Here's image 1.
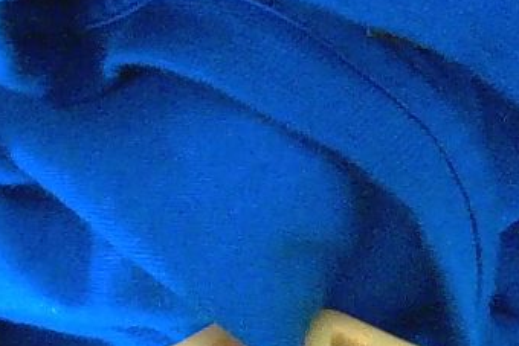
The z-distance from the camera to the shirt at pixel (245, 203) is 8.3 cm.
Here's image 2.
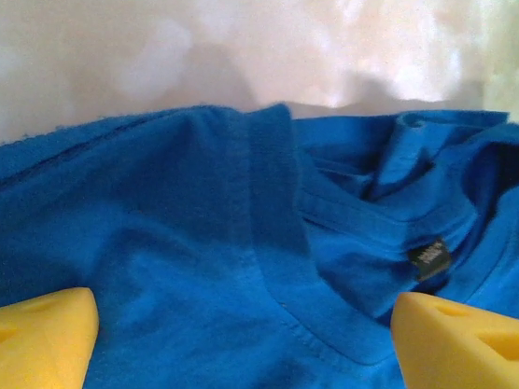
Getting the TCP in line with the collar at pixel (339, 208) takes 3.2 cm right and 0.7 cm up.
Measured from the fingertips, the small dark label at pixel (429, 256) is 8.4 cm away.
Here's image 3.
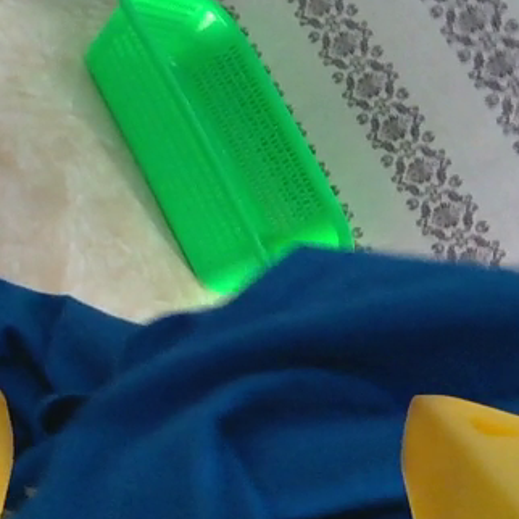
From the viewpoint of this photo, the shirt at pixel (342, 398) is 18.5 cm away.
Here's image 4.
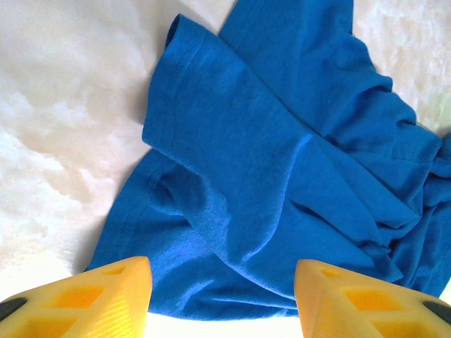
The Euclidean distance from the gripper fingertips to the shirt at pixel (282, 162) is 13.3 cm.
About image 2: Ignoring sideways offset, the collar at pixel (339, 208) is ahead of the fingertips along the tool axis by 3.9 cm.
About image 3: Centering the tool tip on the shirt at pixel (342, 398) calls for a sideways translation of 4.0 cm right.
